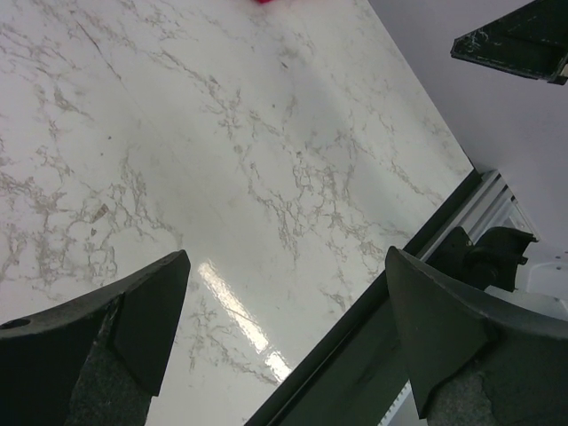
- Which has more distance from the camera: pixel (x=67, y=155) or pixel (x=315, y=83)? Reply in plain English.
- Pixel (x=315, y=83) is further.
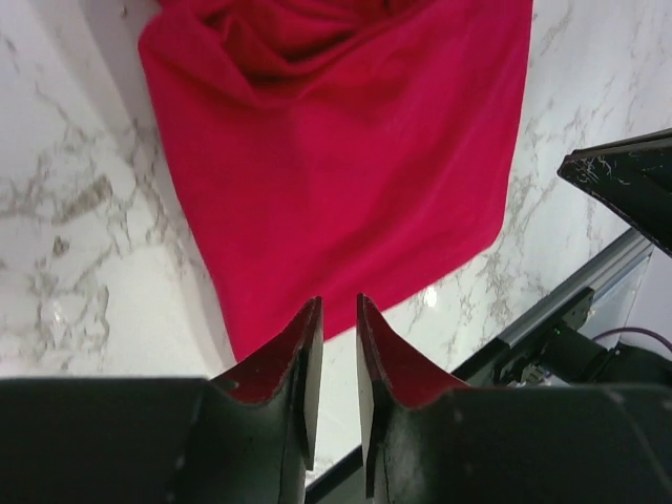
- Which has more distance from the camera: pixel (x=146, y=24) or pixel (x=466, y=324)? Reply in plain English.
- Pixel (x=466, y=324) is further.
